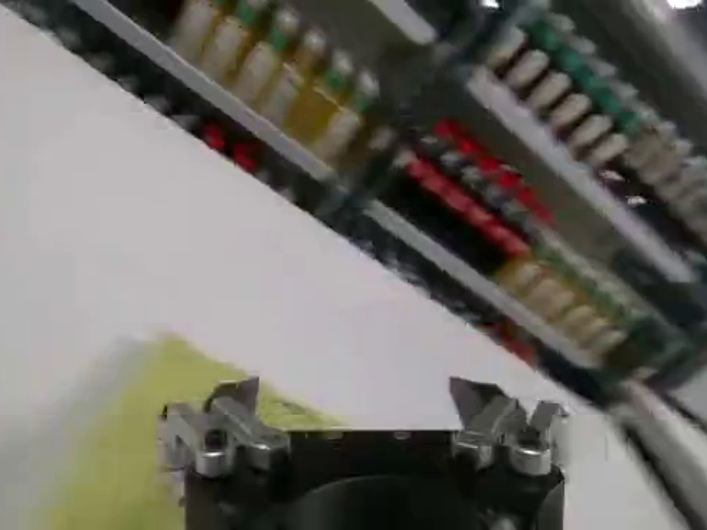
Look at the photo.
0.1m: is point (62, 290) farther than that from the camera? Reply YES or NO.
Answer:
YES.
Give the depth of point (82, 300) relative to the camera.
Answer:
0.26m.
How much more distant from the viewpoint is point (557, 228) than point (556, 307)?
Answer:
0.26m.
